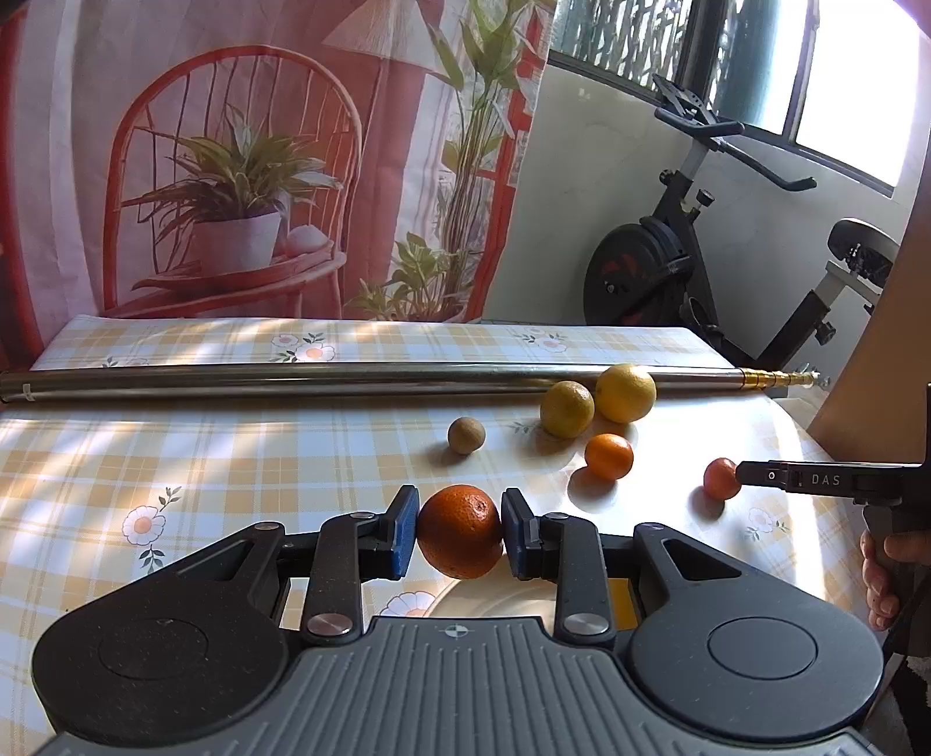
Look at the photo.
### With only the camera's flash lighting them and equally reflective surfaces, which should I tell someone will look dimmer, the orange near (457,523) or the dull greenish-yellow fruit near (466,434)?
The dull greenish-yellow fruit

### Suppose you list the objects from nearest to farthest relative to the camera. Is the orange near (457,523) listed later than the dull greenish-yellow fruit near (466,434)?
No

